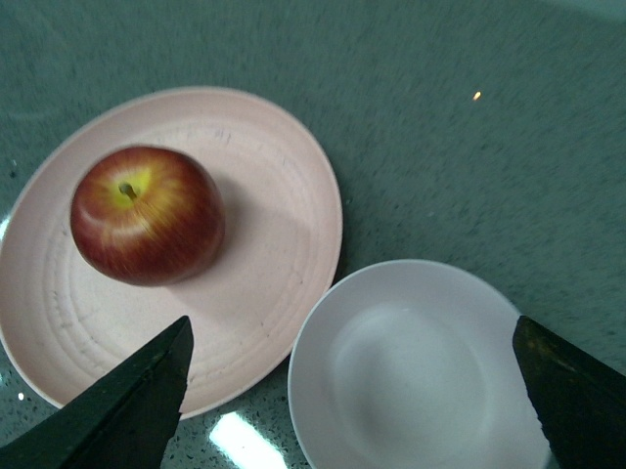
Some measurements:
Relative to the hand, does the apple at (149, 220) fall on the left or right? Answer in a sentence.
The lateral correction needed for the apple at (149, 220) is to the left.

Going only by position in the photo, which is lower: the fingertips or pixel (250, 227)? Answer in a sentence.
In the photo, the fingertips appear lower than pixel (250, 227).

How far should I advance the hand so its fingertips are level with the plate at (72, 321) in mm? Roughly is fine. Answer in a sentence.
The along-axis distance from the fingertips to the plate at (72, 321) works out to 111 mm.

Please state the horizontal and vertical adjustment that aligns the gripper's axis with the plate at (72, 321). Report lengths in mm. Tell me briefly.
Move 162 mm to the left and 99 mm down.

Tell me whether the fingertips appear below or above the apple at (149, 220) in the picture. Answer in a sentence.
In the picture, the fingertips are below the apple at (149, 220).

